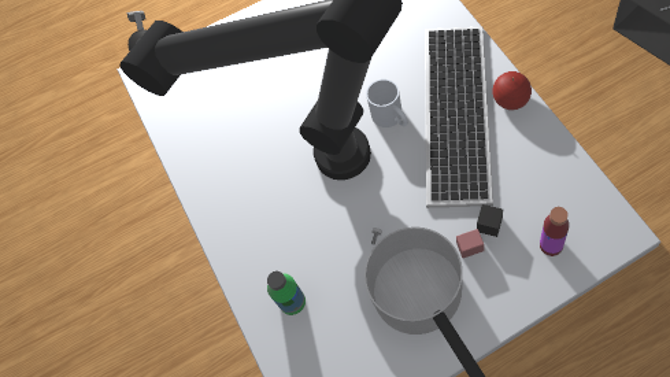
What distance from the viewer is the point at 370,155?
1441mm

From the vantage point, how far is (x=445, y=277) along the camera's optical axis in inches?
51.26

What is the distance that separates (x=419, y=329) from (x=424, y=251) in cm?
15.9

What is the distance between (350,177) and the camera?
142.4 centimetres

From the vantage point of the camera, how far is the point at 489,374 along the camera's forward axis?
185.0 centimetres

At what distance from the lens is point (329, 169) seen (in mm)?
1411

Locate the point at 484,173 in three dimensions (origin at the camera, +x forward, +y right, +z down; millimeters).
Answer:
(1371, 292, -29)

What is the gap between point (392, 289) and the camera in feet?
4.30

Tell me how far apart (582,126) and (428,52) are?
830 mm

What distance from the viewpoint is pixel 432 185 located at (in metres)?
1.38

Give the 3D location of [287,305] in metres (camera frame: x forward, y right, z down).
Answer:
(1.276, -0.082, 0.203)

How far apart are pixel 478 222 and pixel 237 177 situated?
50.2 centimetres

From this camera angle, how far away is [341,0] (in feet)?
3.12

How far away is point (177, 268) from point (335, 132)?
3.359 feet

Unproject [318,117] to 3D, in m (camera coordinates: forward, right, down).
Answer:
(1.283, -0.029, -0.128)

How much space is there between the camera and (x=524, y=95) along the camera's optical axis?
1383 mm
